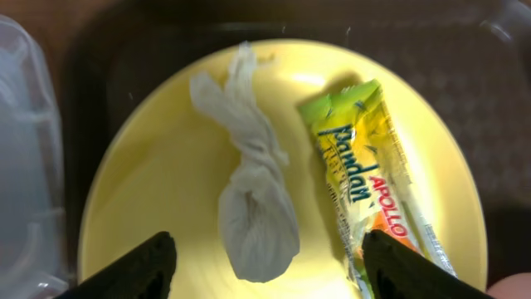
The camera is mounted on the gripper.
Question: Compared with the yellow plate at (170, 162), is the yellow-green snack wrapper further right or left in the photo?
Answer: right

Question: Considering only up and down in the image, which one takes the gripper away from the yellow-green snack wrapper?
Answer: down

